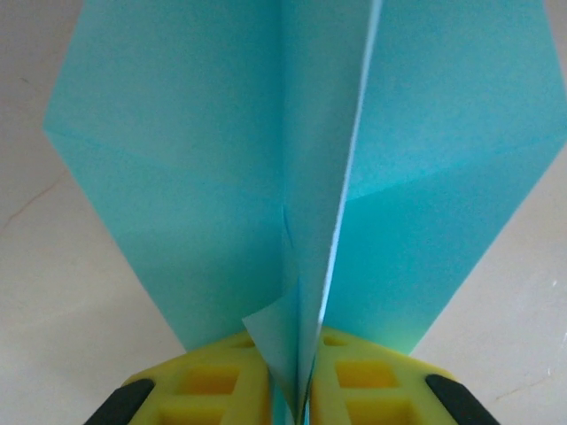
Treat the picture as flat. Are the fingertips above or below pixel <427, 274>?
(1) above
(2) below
2

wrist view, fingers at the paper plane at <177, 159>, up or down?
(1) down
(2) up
2

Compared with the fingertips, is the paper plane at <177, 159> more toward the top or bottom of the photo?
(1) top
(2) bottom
1

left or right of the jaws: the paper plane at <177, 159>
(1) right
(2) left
2

